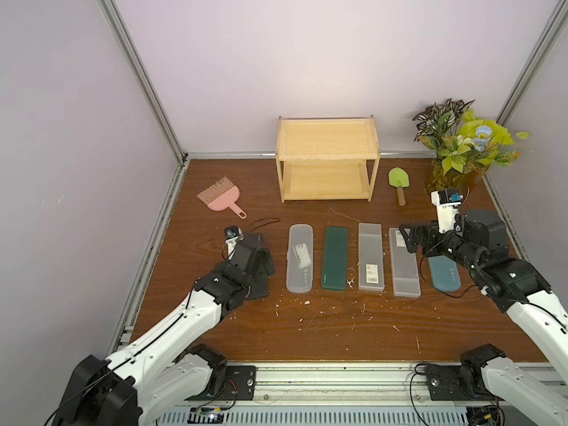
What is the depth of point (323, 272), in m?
0.908
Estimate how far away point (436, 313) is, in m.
0.857
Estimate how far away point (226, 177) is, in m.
1.163
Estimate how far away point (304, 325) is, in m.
0.837
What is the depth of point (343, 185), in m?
1.114
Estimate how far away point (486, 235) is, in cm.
54.1
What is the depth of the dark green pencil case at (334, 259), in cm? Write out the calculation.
Physical size ≈ 19.9 cm
Endpoints: (333, 291), (335, 227)
Size in pixels = sqrt((335 - 333)^2 + (291 - 227)^2) = 64 px
Focal length ≈ 320 px
Distance from the camera = focal length * physical size / size in pixels = 320 * 19.9 / 64 = 99.5 cm
